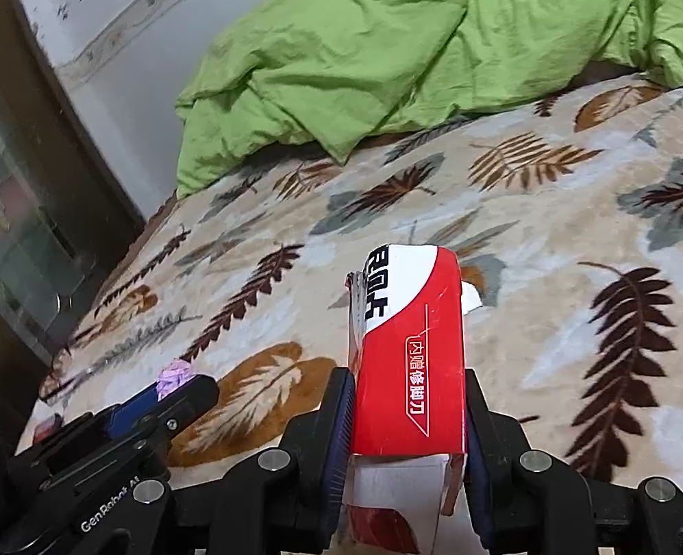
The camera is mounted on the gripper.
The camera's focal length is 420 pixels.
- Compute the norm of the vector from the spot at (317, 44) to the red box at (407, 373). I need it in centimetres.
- 65.6 centimetres
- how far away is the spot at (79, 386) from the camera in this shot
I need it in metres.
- 0.497 metres
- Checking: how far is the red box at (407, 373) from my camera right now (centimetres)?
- 10.0 centimetres
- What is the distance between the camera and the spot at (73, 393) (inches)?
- 19.2 inches
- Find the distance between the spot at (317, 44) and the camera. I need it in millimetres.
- 615 millimetres
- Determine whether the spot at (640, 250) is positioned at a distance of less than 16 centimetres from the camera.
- nope
